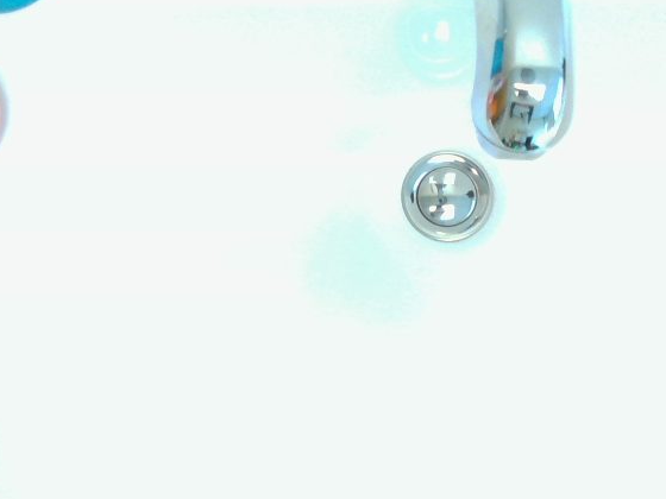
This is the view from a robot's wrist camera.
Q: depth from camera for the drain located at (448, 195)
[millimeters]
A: 498 mm
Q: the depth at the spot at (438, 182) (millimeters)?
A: 500 mm
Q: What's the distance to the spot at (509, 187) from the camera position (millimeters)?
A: 500 mm
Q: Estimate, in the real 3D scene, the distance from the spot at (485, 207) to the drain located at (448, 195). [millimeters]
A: 26 mm
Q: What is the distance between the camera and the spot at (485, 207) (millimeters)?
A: 495 mm
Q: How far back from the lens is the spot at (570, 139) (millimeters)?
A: 501 mm
